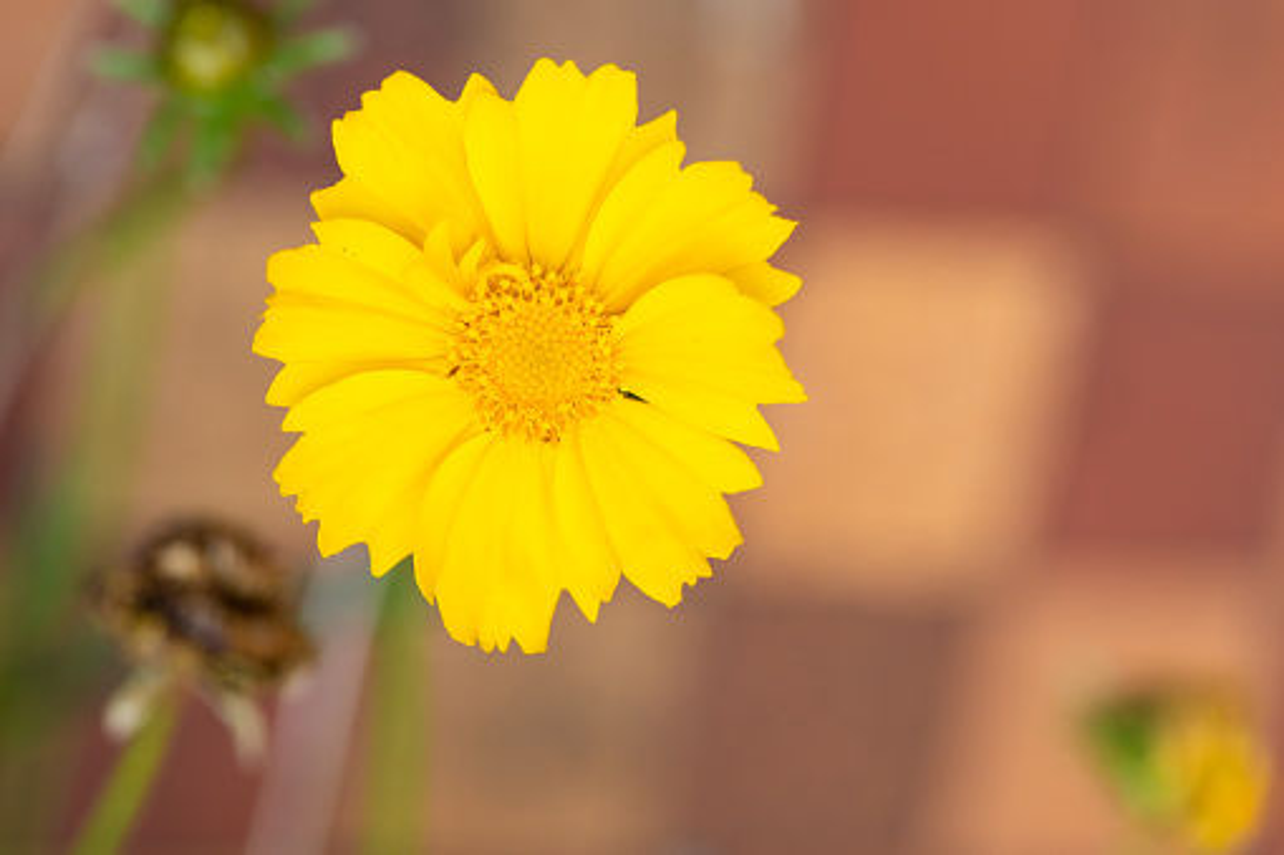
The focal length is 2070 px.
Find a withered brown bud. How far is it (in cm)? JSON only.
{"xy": [205, 609], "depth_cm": 19.8}
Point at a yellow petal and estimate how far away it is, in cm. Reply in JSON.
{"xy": [677, 228], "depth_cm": 17.3}
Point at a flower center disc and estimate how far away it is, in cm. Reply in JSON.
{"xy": [533, 351], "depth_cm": 18.4}
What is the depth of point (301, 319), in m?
0.172
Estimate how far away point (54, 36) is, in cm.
28.2
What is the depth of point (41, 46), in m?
0.283
